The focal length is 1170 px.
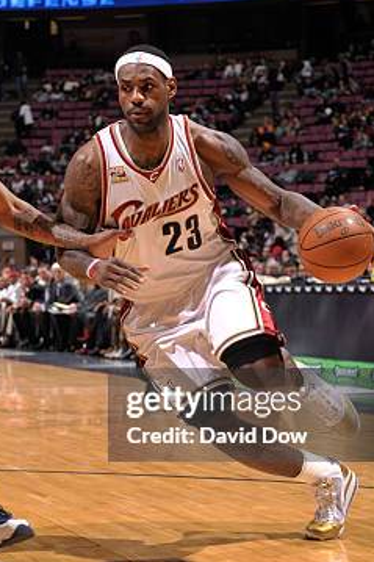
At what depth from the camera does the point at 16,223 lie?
4560mm

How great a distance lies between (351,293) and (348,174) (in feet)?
36.3

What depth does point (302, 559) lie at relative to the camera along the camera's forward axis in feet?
13.5

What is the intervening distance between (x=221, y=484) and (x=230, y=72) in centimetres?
2324

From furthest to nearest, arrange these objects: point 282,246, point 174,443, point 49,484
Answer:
point 282,246 → point 174,443 → point 49,484

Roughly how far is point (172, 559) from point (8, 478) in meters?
2.06

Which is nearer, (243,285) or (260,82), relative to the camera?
(243,285)

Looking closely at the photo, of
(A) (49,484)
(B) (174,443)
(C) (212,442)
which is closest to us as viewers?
(C) (212,442)

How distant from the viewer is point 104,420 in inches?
349

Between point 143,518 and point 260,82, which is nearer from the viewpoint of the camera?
point 143,518

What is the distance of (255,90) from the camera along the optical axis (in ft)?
88.8

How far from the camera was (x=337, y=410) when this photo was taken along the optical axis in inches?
211

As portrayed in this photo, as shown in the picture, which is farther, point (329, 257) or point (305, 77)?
point (305, 77)

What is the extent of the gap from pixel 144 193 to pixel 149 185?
35 millimetres

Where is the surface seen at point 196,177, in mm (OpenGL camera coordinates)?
(37, 405, -4574)

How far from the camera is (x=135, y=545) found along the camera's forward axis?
4.44 metres

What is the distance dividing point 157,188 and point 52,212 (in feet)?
69.4

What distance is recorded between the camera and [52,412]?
30.4ft

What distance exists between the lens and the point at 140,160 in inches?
179

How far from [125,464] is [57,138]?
21.5 m

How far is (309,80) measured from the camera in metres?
26.3

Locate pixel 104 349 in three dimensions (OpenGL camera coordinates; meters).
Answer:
(-1.07, -0.89, -15.11)

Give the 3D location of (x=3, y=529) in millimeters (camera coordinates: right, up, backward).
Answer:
(-662, -899, -4245)
